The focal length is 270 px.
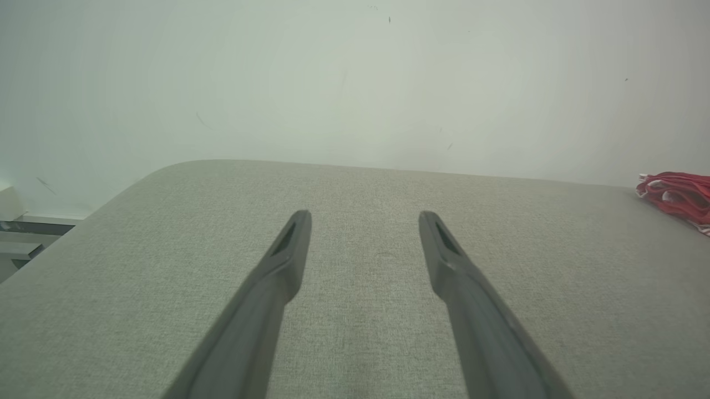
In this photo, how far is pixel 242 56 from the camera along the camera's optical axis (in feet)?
1.794

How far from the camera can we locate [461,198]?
0.392 meters

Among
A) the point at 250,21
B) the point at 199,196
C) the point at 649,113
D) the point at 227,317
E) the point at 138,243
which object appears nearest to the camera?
the point at 227,317

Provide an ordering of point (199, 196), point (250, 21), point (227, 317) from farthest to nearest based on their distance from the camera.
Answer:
point (250, 21) > point (199, 196) > point (227, 317)

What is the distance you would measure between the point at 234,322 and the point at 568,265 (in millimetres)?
341

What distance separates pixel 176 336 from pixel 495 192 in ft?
1.437

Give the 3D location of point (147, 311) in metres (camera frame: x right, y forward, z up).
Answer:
(-0.167, 0.210, -0.081)

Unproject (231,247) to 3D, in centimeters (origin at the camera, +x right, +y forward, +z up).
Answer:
(-12.6, 27.1, -3.7)

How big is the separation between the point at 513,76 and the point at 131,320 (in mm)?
749

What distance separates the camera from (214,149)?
63.8 cm

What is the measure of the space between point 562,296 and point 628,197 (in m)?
0.394

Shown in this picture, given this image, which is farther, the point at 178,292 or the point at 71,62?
the point at 71,62

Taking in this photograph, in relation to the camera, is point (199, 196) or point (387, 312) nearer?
point (387, 312)

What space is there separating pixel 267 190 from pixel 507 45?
574 mm

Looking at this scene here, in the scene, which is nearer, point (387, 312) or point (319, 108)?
point (387, 312)

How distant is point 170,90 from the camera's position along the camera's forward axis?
572 mm

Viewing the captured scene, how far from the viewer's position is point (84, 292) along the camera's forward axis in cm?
22.3

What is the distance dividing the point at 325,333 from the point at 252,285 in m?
0.151

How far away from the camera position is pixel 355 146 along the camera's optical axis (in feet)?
2.125

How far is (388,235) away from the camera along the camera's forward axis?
300 millimetres

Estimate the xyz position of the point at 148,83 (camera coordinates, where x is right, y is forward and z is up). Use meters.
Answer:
(-0.447, 0.564, 0.276)

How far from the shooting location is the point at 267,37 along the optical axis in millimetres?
533

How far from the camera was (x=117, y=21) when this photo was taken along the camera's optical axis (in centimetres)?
50.6
